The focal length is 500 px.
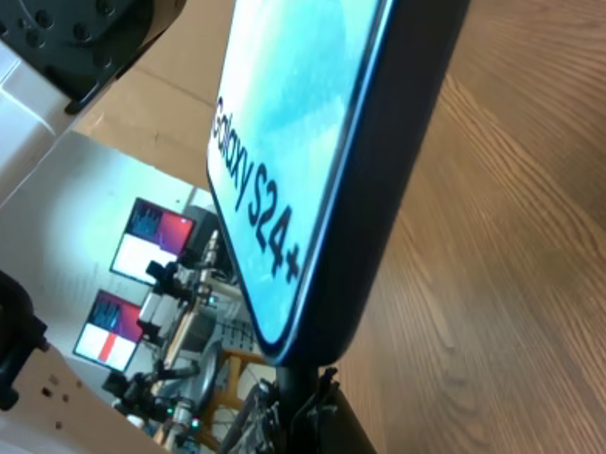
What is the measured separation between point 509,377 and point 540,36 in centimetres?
36.4

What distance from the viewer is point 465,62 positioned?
2.208 feet

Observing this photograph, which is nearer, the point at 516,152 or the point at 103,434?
the point at 103,434

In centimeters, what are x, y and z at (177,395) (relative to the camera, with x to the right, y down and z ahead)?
(-53.7, 72.4, 216.0)

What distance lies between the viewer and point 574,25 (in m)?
0.47

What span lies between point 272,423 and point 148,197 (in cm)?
375.9

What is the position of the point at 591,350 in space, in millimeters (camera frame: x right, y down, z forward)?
(179, 77, 306)

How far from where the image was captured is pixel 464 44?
699mm

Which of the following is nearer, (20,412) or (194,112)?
(20,412)

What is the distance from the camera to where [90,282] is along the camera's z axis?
369.2cm

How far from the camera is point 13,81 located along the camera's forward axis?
0.20 metres

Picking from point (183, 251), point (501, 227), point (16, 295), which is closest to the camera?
point (16, 295)

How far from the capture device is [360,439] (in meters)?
0.07

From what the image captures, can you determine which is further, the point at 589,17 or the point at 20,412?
the point at 589,17

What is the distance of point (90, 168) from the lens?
362.5 centimetres

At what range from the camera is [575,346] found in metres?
0.32

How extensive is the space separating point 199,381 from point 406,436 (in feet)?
6.92

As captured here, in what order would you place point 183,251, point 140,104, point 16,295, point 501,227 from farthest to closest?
point 183,251 > point 140,104 > point 501,227 > point 16,295

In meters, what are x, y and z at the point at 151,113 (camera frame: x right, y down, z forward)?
(-0.262, -0.196, 0.874)

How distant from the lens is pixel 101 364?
353.1 centimetres

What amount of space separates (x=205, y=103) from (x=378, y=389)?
0.57 m

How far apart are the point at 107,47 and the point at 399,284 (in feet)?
1.49

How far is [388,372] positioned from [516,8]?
1.497ft
